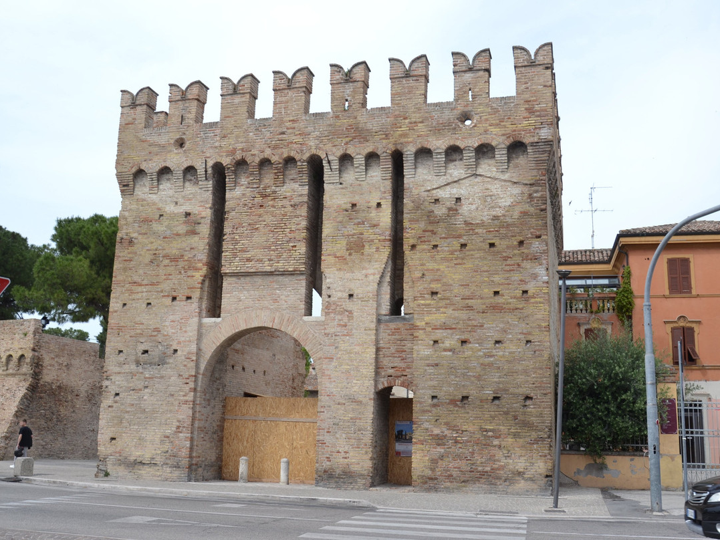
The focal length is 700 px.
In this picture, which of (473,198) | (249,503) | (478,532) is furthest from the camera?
(473,198)

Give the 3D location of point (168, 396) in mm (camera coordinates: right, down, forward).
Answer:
(-4631, 3057, 16909)

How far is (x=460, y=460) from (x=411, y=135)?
293 inches

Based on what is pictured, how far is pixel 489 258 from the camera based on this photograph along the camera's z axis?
15522mm

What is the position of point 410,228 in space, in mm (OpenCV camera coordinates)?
(1161, -968, 16218)

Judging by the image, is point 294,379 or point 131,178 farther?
point 294,379

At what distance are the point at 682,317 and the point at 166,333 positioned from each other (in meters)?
17.8

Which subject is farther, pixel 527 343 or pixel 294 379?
pixel 294 379

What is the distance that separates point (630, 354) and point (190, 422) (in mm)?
11312

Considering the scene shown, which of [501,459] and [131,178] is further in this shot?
[131,178]

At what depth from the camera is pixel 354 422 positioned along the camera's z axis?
15.5m

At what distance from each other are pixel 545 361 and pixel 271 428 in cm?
705

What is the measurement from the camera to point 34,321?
2299 cm

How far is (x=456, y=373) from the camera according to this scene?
49.6ft

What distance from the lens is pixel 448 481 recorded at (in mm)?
14687

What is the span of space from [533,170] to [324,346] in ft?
20.2

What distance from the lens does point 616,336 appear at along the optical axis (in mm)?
23715

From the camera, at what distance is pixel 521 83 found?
631 inches

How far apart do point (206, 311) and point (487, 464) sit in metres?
7.62

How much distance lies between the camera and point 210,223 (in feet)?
58.1

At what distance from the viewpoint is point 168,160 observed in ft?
60.0

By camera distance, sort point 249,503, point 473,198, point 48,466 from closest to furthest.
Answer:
point 249,503, point 473,198, point 48,466

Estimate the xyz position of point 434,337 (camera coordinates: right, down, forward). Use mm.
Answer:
(1648, 1478, 15413)
